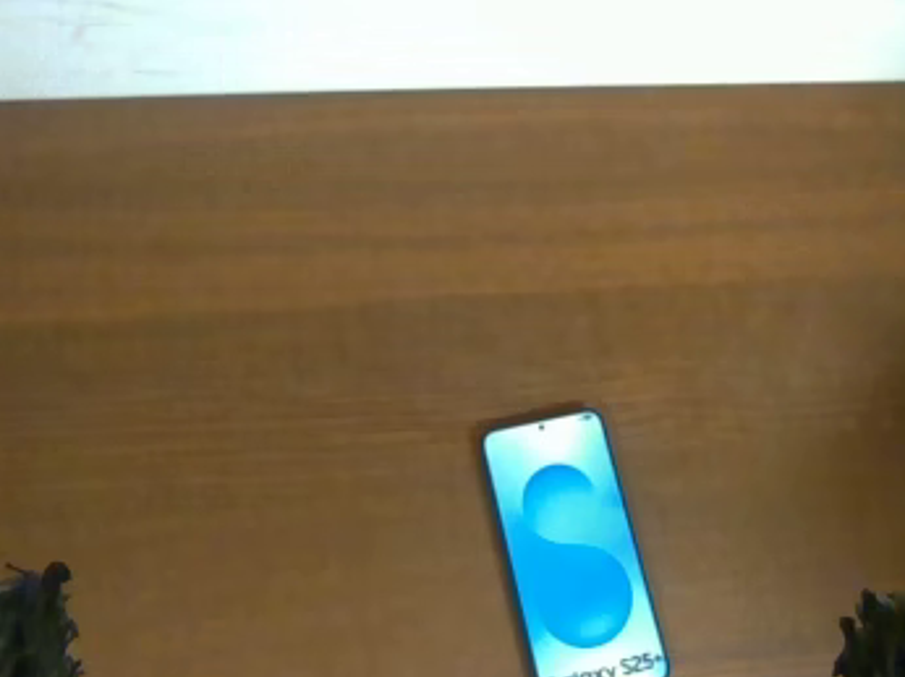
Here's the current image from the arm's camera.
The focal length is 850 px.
Query: how far the phone from gripper fingers
a) 784mm
b) 405mm
Result: b)
